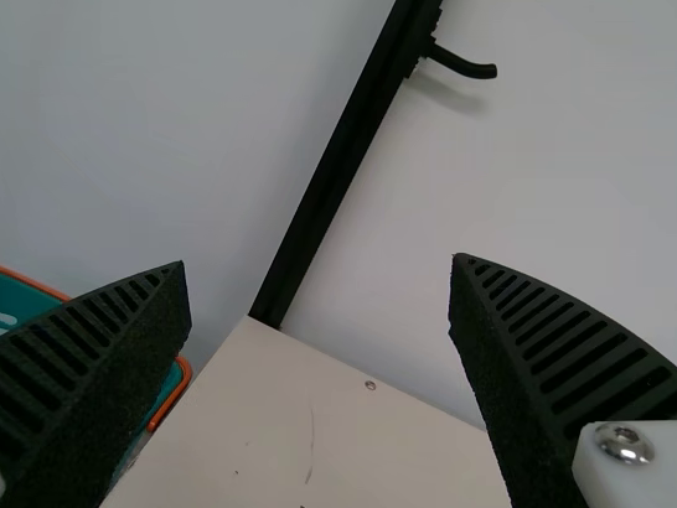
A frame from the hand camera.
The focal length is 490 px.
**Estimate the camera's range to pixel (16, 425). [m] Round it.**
It's about 0.08 meters away.

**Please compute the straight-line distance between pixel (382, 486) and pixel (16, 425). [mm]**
About 416 millimeters, straight-line.

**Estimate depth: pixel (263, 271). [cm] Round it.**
That's 63 centimeters.

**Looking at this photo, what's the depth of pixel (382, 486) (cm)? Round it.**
It's about 44 centimeters away.

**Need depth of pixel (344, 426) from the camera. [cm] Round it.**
Its depth is about 48 centimeters.

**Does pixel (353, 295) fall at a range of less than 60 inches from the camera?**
Yes

